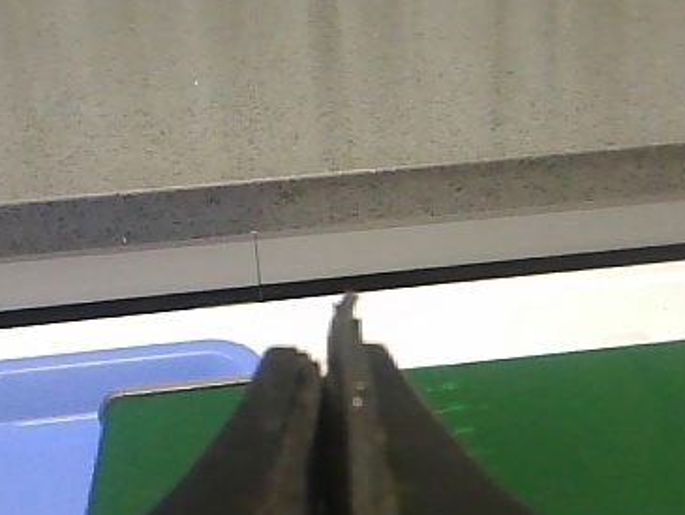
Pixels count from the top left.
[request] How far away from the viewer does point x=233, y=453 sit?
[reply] I'd estimate 8.6 centimetres.
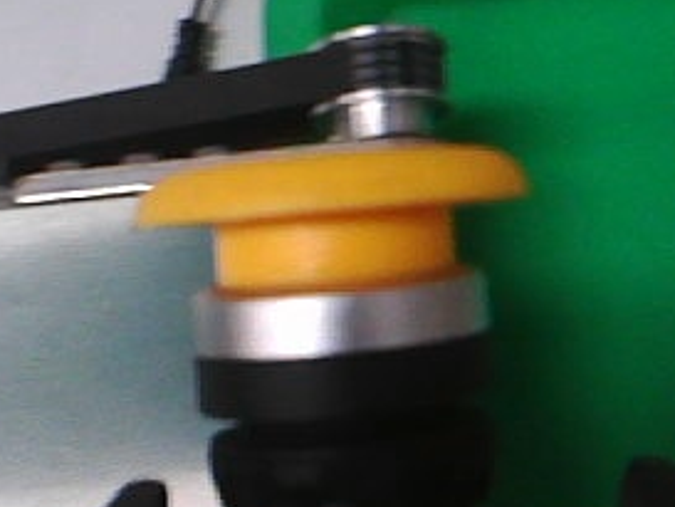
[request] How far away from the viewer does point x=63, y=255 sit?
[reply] I'd estimate 22.4 centimetres.
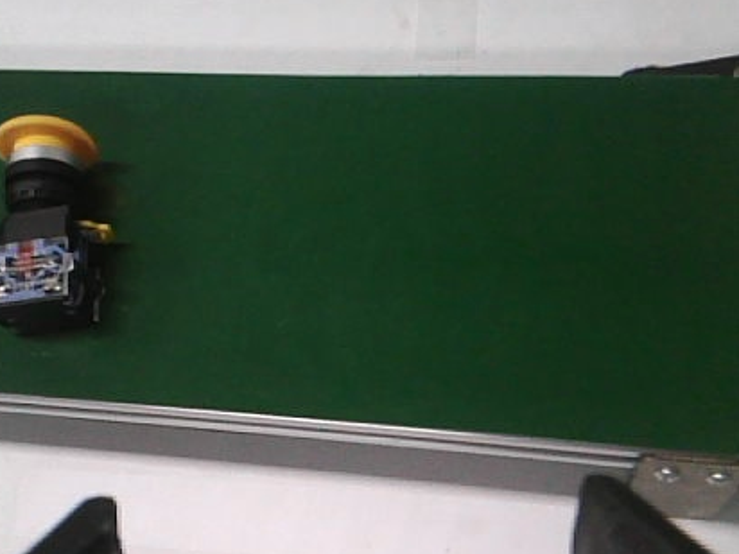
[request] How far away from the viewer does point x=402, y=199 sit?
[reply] I'd estimate 34.2 centimetres.
